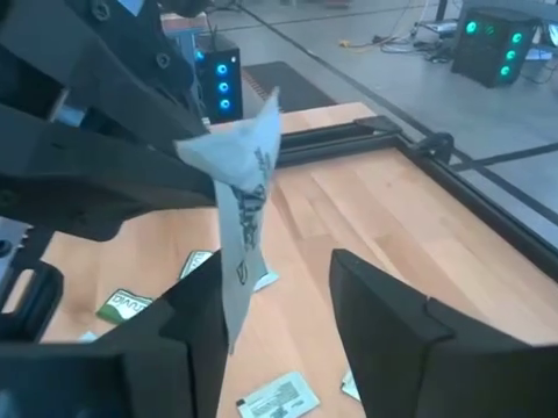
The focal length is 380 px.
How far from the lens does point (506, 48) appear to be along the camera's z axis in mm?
3174

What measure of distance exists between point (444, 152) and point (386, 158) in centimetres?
9.0

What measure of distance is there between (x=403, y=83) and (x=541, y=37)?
3.619 ft

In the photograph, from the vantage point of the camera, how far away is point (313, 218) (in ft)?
1.680

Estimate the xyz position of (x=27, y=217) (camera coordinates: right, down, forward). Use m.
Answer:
(-0.080, 0.003, 0.114)

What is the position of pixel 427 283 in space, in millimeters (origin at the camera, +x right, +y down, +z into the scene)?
(161, 82, 422)

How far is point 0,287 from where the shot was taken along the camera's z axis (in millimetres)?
132

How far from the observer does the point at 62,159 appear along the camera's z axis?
3.74 inches

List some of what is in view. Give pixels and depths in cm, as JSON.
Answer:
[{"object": "single packet", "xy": [242, 197], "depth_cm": 8.9}]

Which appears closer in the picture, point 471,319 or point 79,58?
point 471,319

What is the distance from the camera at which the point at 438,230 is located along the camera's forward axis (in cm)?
49.2

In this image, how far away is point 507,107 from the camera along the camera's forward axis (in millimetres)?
2974

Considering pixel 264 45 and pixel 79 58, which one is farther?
pixel 264 45

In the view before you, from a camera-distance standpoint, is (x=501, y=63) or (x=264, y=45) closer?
(x=501, y=63)

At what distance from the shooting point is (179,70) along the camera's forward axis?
0.459 feet

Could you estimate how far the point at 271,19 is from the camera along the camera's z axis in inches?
192.14

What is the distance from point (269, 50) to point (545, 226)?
3193 millimetres

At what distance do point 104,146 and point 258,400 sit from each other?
11.43 inches
